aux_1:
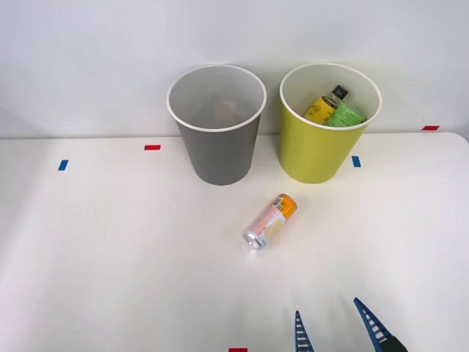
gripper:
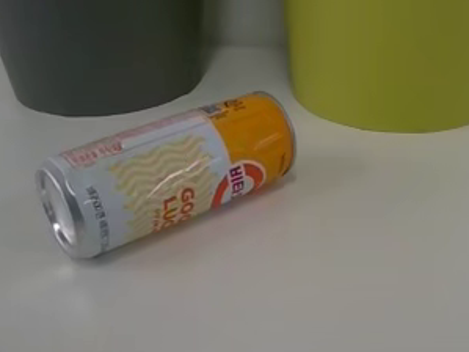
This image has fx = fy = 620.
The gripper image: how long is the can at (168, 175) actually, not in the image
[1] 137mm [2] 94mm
[1]
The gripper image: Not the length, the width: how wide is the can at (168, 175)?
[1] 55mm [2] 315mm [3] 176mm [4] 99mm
[1]
